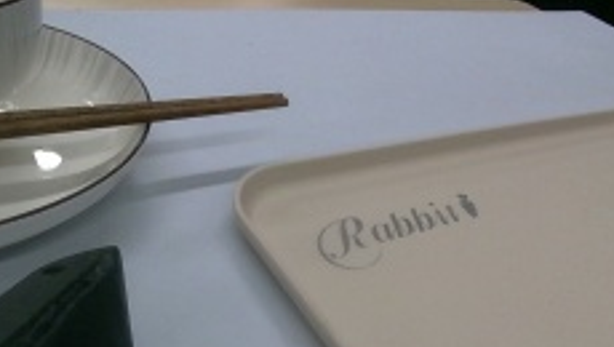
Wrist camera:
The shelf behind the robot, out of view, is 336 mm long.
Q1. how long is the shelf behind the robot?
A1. 336 mm

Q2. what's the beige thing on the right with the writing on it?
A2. It's a shallow tray with rounded corners.

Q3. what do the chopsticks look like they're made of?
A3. They look like they're made of brown wood.

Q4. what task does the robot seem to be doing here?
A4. Probably setting or clearing tableware

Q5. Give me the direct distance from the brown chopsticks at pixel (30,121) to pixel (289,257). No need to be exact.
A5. 11 centimeters

